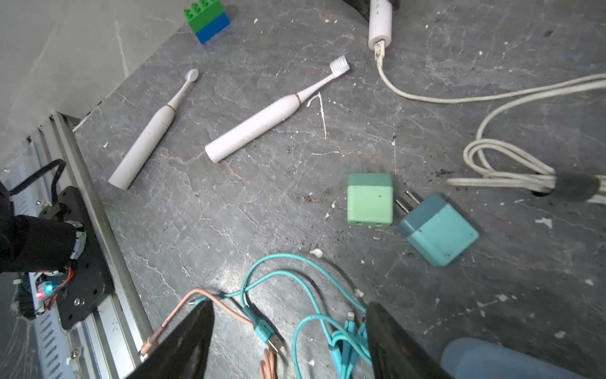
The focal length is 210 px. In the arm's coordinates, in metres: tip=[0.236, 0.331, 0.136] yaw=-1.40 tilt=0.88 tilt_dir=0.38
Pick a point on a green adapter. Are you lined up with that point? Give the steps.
Green adapter: pixel (369, 204)
Where the gripper would land if lowered vertically: (323, 296)
Offset right in the picture: about 0.049 m
Offset up in the picture: about 0.075 m
Picture right, in the arm's axes = (cos(yaw), sin(yaw)) = (cos(-1.40), sin(-1.40)) = (0.170, -0.985)
Picture up, in the arm's axes = (-sin(yaw), cos(yaw)) = (0.985, 0.170)
Move = offset right * picture right + offset up * picture up = 0.049 * (0.170, -0.985) + 0.075 * (0.985, 0.170) = (0.082, -0.036) m
Goal = tip + move = (0.236, 0.331) + (0.082, -0.036) = (0.318, 0.295) m
Length of the move = sqrt(0.082^2 + (-0.036)^2) = 0.090 m
Lined up (within 0.02 m)? 0.090 >= 0.02, so no
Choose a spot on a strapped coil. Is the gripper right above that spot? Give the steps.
Strapped coil: pixel (511, 174)
Where the gripper would land if lowered vertically: (323, 296)
Offset right in the picture: about 0.172 m
Offset up in the picture: about 0.095 m
Picture right, in the arm's axes = (cos(yaw), sin(yaw)) = (cos(-1.40), sin(-1.40)) = (0.170, -0.985)
Picture up, in the arm's axes = (-sin(yaw), cos(yaw)) = (0.985, 0.170)
Move = offset right * picture right + offset up * picture up = 0.172 * (0.170, -0.985) + 0.095 * (0.985, 0.170) = (0.123, -0.153) m
Goal = tip + move = (0.236, 0.331) + (0.123, -0.153) = (0.359, 0.178) m
Length of the move = sqrt(0.123^2 + (-0.153)^2) = 0.196 m
Lined up (within 0.02 m)? 0.196 >= 0.02, so no
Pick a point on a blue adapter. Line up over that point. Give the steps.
Blue adapter: pixel (438, 230)
Where the gripper would land if lowered vertically: (323, 296)
Offset right in the picture: about 0.101 m
Offset up in the picture: about 0.051 m
Picture right, in the arm's axes = (cos(yaw), sin(yaw)) = (cos(-1.40), sin(-1.40)) = (0.170, -0.985)
Picture up, in the arm's axes = (-sin(yaw), cos(yaw)) = (0.985, 0.170)
Move = offset right * picture right + offset up * picture up = 0.101 * (0.170, -0.985) + 0.051 * (0.985, 0.170) = (0.067, -0.091) m
Goal = tip + move = (0.236, 0.331) + (0.067, -0.091) = (0.303, 0.240) m
Length of the move = sqrt(0.067^2 + (-0.091)^2) = 0.113 m
Lined up before the move (within 0.02 m)? 0.113 >= 0.02, so no
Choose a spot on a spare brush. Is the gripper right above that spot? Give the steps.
Spare brush: pixel (154, 128)
Where the gripper would land if lowered vertically: (323, 296)
Offset right in the picture: about -0.242 m
Offset up in the picture: about 0.210 m
Picture right, in the arm's axes = (cos(yaw), sin(yaw)) = (cos(-1.40), sin(-1.40)) = (0.170, -0.985)
Picture up, in the arm's axes = (-sin(yaw), cos(yaw)) = (0.985, 0.170)
Move = offset right * picture right + offset up * picture up = -0.242 * (0.170, -0.985) + 0.210 * (0.985, 0.170) = (0.166, 0.274) m
Goal = tip + move = (0.236, 0.331) + (0.166, 0.274) = (0.402, 0.605) m
Length of the move = sqrt(0.166^2 + 0.274^2) = 0.320 m
Lined up (within 0.02 m)? 0.320 >= 0.02, so no
